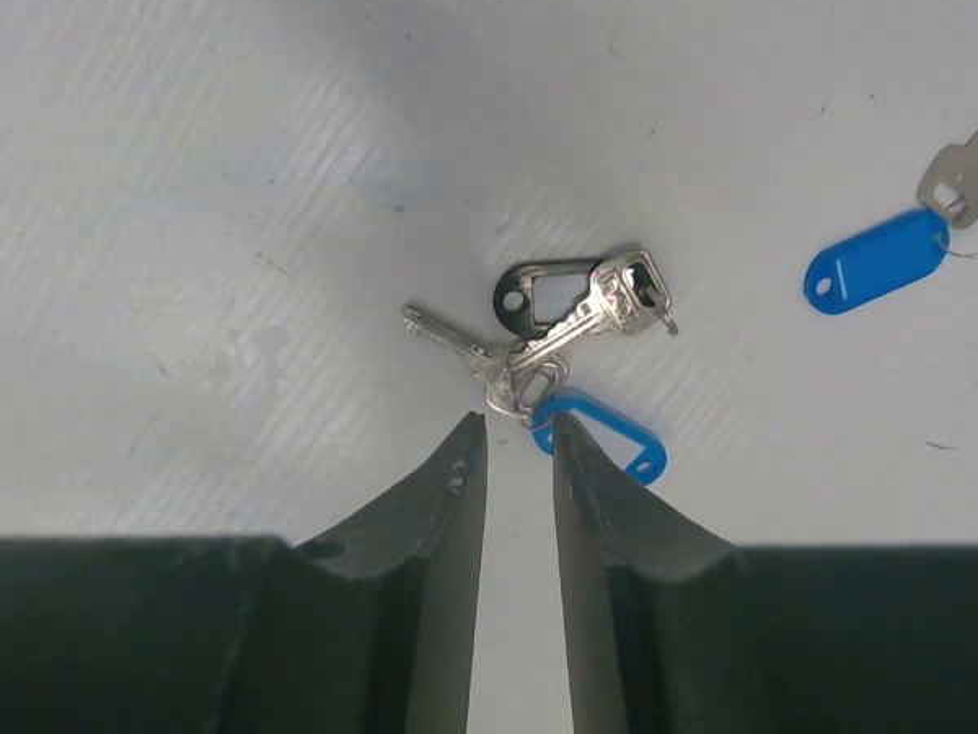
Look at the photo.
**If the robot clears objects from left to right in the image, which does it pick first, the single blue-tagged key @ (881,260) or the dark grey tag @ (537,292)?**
The dark grey tag.

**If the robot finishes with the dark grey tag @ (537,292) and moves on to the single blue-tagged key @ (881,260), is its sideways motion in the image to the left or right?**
Right.

